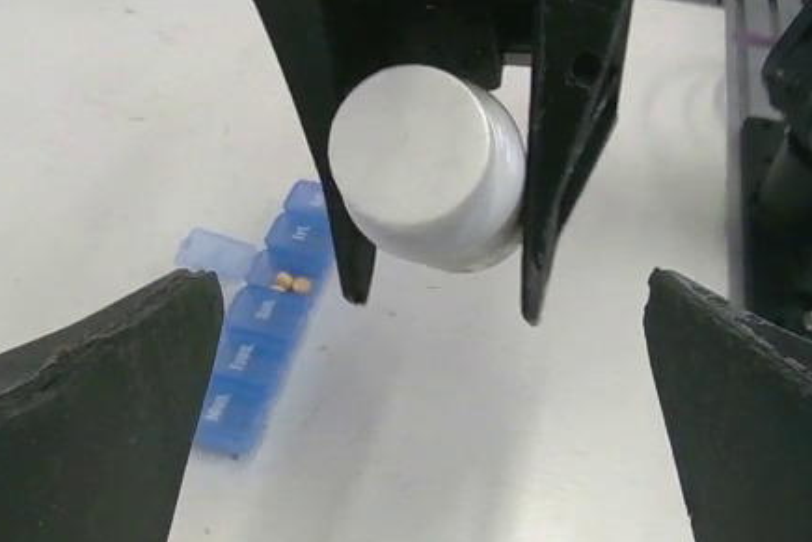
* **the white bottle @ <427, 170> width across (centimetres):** 4.9
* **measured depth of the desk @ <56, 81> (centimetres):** 55.5
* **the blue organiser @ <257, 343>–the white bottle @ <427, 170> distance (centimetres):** 23.4
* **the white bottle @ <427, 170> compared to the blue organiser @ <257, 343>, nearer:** white bottle
